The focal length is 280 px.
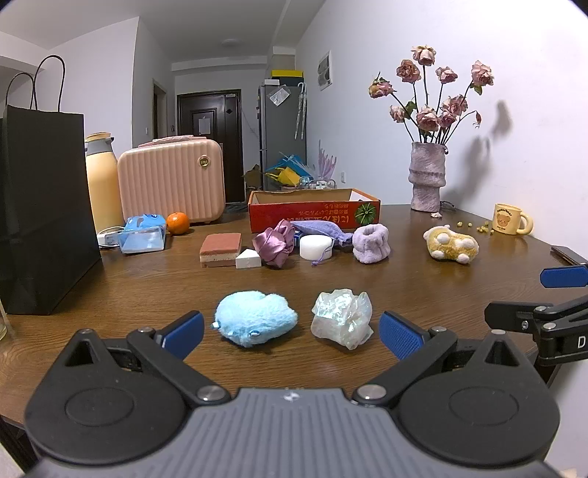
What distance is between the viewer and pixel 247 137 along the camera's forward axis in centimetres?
470.4

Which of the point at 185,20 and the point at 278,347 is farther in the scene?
the point at 185,20

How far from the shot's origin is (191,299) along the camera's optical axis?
0.367 meters

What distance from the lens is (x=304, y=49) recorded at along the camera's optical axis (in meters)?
2.850

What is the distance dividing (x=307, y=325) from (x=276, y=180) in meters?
2.881

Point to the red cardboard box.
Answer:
(314, 214)

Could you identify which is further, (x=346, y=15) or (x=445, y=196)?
(x=346, y=15)

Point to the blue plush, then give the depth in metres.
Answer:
(255,318), 0.269 metres

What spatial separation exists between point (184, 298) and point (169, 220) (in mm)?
350

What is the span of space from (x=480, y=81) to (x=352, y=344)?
0.839 metres

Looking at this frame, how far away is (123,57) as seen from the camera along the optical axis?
2.019 meters

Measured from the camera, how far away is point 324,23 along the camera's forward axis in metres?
2.064

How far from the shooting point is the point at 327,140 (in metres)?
2.513

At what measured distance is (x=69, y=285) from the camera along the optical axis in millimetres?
370

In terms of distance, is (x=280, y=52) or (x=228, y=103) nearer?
(x=280, y=52)

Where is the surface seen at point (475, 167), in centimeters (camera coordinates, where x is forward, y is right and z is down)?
(83.3, 68.6, -29.3)

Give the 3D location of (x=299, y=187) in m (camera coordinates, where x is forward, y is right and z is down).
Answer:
(2.687, 0.069, -0.574)

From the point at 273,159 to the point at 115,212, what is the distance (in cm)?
272.3

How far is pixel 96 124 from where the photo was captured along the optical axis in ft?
7.205
